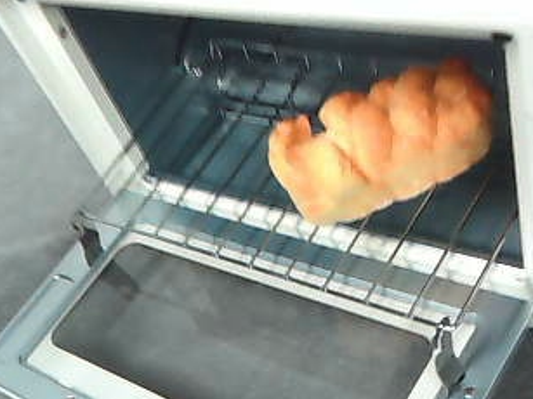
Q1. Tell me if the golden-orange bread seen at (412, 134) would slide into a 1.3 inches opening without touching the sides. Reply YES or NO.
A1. NO

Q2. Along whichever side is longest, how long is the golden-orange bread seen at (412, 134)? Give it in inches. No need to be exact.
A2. 4

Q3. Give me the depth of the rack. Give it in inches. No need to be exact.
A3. 20

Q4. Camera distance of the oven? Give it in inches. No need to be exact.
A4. 19

